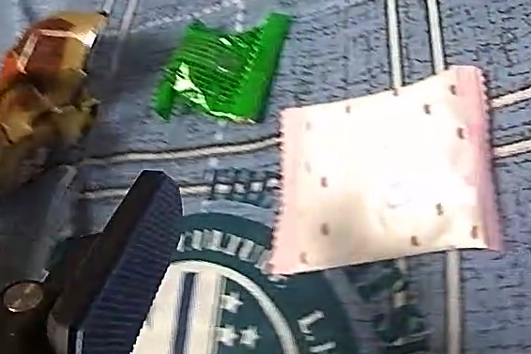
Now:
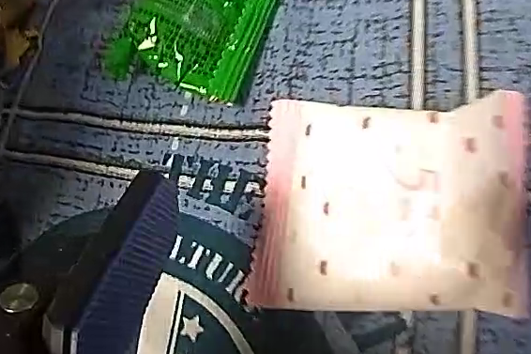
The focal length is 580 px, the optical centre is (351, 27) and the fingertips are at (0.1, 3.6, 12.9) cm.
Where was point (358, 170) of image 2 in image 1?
[346, 148]
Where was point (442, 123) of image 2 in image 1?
[403, 96]
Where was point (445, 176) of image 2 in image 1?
[412, 138]
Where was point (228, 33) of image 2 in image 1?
[244, 66]
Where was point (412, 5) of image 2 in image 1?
[387, 18]
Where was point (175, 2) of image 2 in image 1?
[202, 49]
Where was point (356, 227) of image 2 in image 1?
[349, 194]
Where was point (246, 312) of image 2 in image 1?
[272, 281]
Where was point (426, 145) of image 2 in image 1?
[395, 116]
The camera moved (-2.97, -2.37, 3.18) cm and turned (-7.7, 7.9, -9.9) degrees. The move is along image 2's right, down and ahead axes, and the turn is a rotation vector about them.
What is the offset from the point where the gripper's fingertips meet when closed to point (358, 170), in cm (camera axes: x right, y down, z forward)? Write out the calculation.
Same point in image 1: (346, 148)
Lens distortion: small
Corrected for the turn = (346, 148) rotated by (7.7, -7.9, 9.9) degrees = (252, 60)
Shift in y = 60 - 170 = -110 px
Pixels from centre = 60 - 27 = 33 px
Depth = (focal length × move down - pixels from centre × move ahead) / shift = (580 × (-2.37) - 33 × 3.18) / (-110) = (-1374.6 - 104.94) / (-110) = -1479.54 / (-110) = 13.5 cm
Right of the camera = (x - centre x) × depth / focal length = (358 - 351) × 13.5 / 580 = 0.2 cm
Down from the camera = (y - centre y) × depth / focal length = (170 - 27) × 13.5 / 580 = 3.3 cm
From the fingertips = (right, down, depth) - fingertips = (0.2, 3.3, 13.5) - (0.1, 3.6, 12.9) = (0.1, -0.3, 0.6) cm
If I closed now, would that point be between the fingertips? maybe
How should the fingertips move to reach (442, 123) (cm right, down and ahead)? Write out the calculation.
Same point in image 1: (403, 96)
Lens distortion: small
Corrected for the turn = (403, 96) rotated by (7.7, -7.9, 9.9) degrees = (317, 19)
Shift in x = 317 - 442 = -125 px
Pixels from centre = 317 - 351 = -34 px
Depth = (focal length × move right - pixels from centre × move ahead) / shift = (580 × (-2.97) - (-34) × 3.18) / (-125) = (-1722.6 - (-108.12)) / (-125) = -1614.48 / (-125) = 12.9 cm
Right of the camera = (x - centre x) × depth / focal length = (442 - 351) × 12.9 / 580 = 2.0 cm
Down from the camera = (y - centre y) × depth / focal length = (123 - 27) × 12.9 / 580 = 2.1 cm
From the fingertips = (right, down, depth) - fingertips = (2.0, 2.1, 12.9) - (0.1, 3.6, 12.9) = (1.9, -1.5, 0.0) cm
If I closed now, would that point be between the fingertips? maybe
